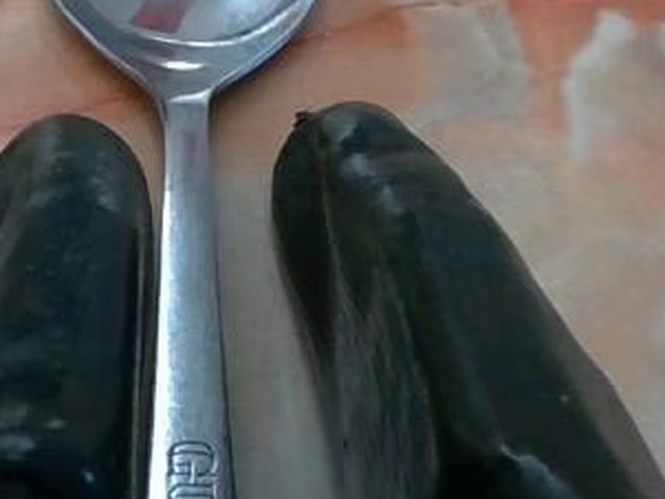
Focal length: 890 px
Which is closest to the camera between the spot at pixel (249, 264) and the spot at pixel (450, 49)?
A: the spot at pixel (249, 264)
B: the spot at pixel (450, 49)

A

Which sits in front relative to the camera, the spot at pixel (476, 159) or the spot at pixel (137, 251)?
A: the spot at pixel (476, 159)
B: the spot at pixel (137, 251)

B

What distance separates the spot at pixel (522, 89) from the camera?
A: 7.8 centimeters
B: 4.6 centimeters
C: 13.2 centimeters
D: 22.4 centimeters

C

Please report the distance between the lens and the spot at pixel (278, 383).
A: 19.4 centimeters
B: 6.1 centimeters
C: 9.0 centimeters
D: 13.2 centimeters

C

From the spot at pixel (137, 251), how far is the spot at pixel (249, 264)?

1.8 centimeters

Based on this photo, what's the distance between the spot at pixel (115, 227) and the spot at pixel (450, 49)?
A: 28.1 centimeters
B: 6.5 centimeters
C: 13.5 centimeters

B

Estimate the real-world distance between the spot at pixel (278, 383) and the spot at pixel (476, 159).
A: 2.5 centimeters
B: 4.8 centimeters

B

